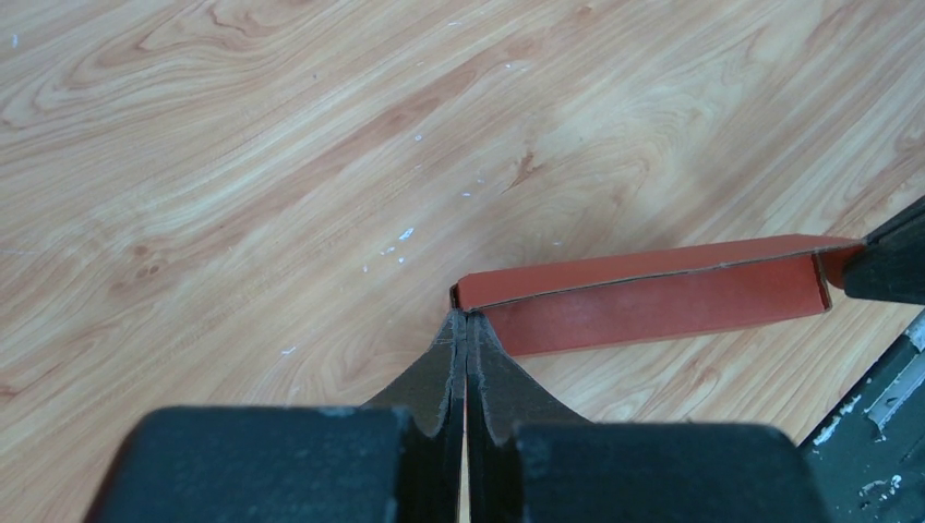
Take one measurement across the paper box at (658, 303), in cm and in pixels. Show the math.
Physical size ≈ 2.9 cm
Edges: (653, 251), (663, 339)
Size in pixels = sqrt((663 - 653)^2 + (339 - 251)^2) = 89 px
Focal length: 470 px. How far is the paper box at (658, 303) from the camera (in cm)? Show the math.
Depth = focal length * physical size / size in pixels = 470 * 2.9 / 89 = 15.3 cm
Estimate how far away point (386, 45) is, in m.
0.261
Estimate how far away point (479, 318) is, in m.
0.134
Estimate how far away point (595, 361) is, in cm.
23.8
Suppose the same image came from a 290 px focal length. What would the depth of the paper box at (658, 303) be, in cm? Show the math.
Depth = focal length * physical size / size in pixels = 290 * 2.9 / 89 = 9.4 cm
